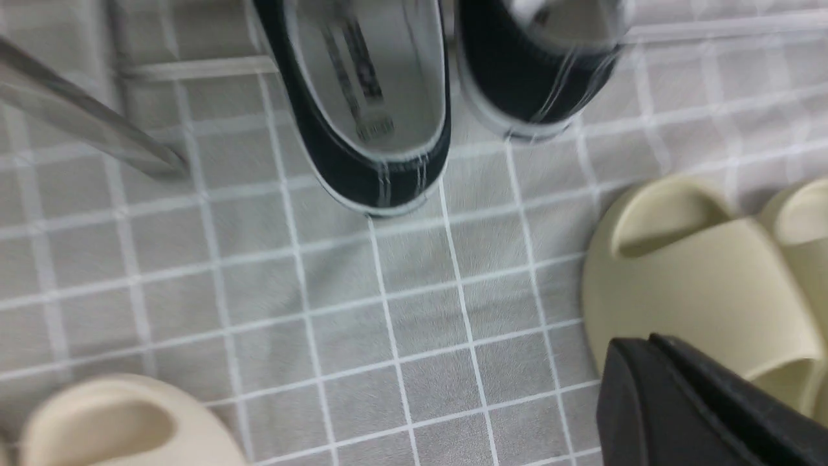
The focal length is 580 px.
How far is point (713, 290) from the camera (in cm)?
33.6
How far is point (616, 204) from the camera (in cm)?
40.3
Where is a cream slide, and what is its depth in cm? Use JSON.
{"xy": [121, 421], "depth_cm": 33.8}
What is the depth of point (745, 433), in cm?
8.7
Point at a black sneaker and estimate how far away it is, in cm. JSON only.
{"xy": [539, 49], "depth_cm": 25.6}
